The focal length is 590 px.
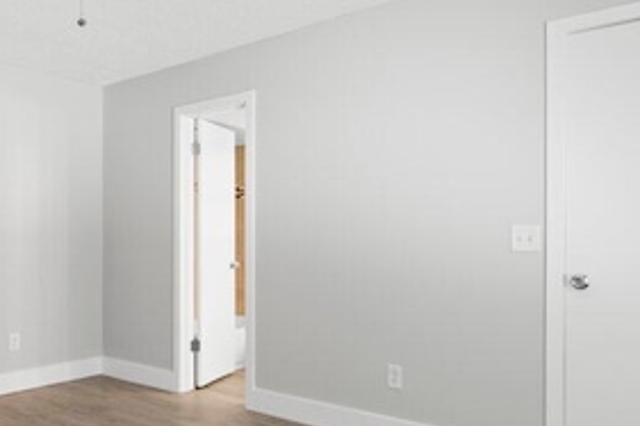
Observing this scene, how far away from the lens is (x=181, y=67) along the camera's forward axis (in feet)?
14.8

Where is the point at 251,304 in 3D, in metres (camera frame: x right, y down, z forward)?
(-0.50, 0.64, 4.06)

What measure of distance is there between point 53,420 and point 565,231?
3.20 m

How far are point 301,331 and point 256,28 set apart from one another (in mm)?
1986

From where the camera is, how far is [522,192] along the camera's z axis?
3.19 metres

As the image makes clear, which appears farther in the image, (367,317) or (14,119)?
(14,119)

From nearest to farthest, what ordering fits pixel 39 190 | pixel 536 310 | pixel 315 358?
pixel 536 310 → pixel 315 358 → pixel 39 190

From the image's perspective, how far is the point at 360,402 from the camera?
143 inches

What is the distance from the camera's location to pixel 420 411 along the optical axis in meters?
3.41

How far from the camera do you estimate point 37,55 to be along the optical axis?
13.5ft

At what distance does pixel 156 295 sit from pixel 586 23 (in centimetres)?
334

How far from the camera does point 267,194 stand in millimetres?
4024

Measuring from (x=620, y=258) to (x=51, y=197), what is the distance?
3.90 meters

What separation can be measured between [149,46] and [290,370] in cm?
242

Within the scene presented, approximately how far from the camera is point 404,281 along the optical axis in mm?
3499

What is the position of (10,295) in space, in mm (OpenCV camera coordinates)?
(-2401, 635, 4233)

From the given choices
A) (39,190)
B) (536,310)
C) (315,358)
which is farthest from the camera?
(39,190)

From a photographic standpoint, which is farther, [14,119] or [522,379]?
[14,119]

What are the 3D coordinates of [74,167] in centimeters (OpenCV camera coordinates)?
(-210, -38, 475)

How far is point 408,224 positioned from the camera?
3.50 metres

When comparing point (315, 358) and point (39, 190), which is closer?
point (315, 358)

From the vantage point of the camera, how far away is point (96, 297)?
4888 mm

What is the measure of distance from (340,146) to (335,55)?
0.57 meters
